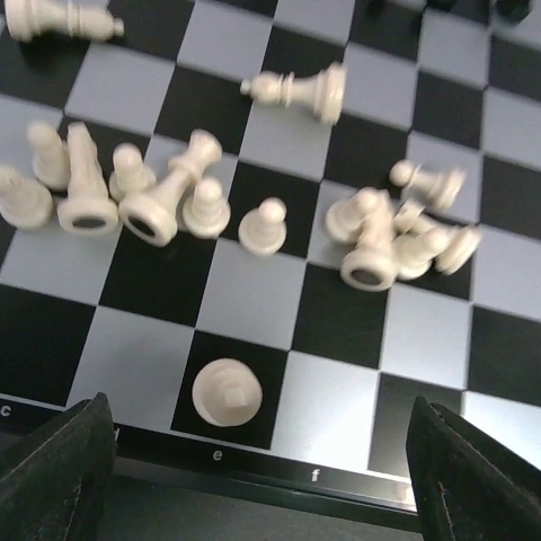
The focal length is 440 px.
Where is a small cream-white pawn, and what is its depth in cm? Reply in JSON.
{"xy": [206, 209], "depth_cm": 13.8}
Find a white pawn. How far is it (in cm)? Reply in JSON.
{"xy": [24, 200], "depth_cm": 13.1}
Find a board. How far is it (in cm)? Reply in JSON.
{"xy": [21, 324], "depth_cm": 13.4}
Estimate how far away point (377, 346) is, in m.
0.15
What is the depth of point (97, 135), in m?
0.15
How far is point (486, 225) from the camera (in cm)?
16.9
